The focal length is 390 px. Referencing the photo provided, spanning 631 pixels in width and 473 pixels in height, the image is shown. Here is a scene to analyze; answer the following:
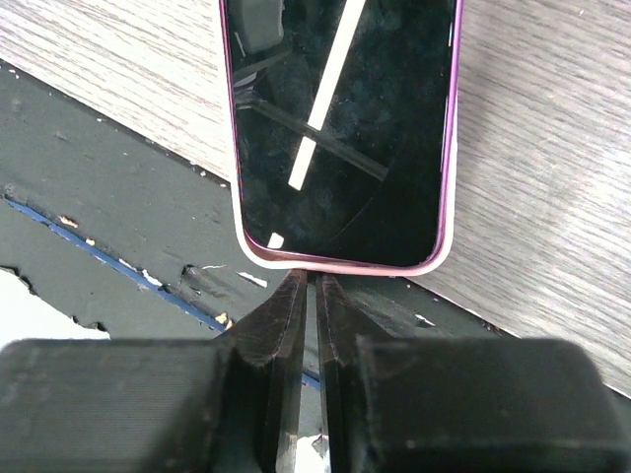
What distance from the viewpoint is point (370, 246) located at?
133 millimetres

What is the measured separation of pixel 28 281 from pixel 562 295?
239 mm

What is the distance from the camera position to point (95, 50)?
0.152 m

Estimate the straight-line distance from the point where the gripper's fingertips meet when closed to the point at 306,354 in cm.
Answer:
3.3

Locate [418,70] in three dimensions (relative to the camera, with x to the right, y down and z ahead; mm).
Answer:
(30, -50, 115)

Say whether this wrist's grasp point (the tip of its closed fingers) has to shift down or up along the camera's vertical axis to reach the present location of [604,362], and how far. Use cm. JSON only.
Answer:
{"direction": "down", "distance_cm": 2.4}

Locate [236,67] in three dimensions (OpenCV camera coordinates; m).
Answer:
(-0.027, -0.057, 0.130)

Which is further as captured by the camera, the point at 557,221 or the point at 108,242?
the point at 108,242

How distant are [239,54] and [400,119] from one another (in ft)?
0.192

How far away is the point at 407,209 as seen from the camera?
126mm

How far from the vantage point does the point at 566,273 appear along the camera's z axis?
12.4cm

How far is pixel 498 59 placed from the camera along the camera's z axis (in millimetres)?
113

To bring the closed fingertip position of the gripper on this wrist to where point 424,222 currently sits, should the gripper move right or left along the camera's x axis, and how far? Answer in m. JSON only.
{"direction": "right", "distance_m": 0.038}

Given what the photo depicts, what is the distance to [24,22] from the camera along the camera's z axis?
159 mm

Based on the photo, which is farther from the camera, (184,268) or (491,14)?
(184,268)

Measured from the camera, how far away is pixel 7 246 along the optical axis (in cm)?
19.3

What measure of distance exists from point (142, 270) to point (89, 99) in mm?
76

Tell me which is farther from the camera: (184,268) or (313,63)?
(184,268)

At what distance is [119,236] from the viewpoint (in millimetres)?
174

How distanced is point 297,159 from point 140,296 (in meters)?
0.101

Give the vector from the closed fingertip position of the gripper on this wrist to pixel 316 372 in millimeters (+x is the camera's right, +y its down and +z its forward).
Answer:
(3, 39, 12)

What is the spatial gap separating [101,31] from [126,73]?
19 mm

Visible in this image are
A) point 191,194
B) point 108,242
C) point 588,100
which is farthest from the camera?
point 108,242

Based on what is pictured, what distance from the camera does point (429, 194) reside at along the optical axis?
0.124 meters

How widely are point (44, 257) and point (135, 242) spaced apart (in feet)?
0.180

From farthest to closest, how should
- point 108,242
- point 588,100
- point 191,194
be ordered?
point 108,242
point 191,194
point 588,100

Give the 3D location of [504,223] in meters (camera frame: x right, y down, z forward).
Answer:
(0.061, -0.004, 0.125)
